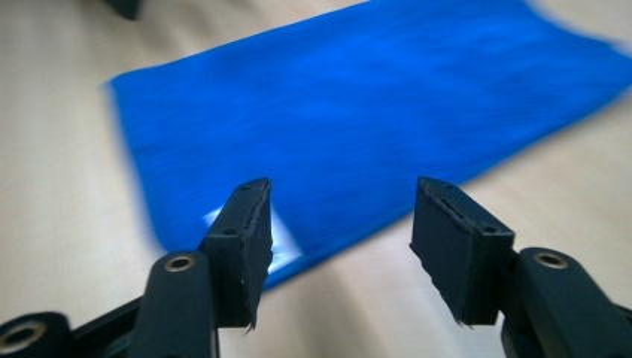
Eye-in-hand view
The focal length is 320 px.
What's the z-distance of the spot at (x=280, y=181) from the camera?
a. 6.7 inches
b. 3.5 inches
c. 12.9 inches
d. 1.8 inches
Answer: a.
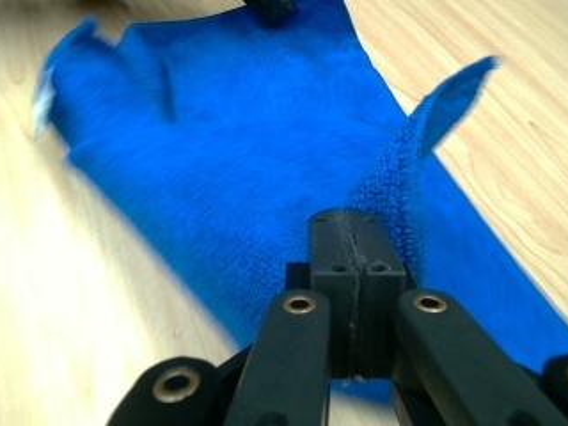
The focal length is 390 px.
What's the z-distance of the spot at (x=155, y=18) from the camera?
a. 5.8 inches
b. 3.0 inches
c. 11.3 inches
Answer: c.
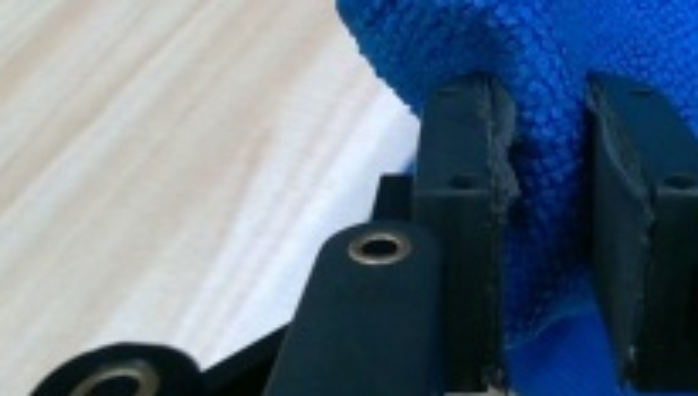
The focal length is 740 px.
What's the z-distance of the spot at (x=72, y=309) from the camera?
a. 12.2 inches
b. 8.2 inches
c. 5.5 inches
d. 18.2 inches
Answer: b.
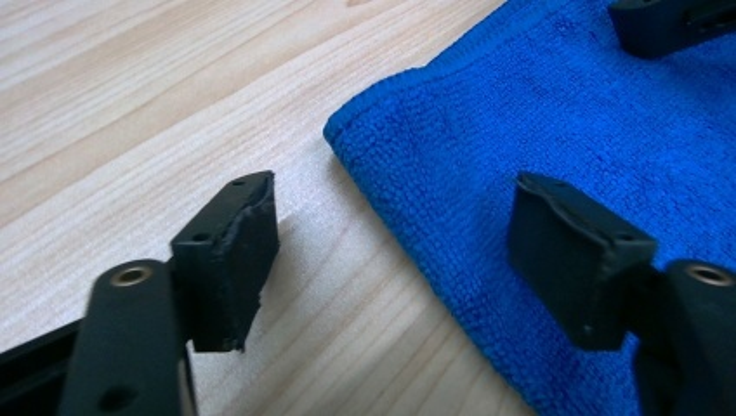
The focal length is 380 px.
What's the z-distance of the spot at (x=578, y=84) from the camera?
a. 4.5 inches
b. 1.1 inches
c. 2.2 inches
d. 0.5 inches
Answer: a.
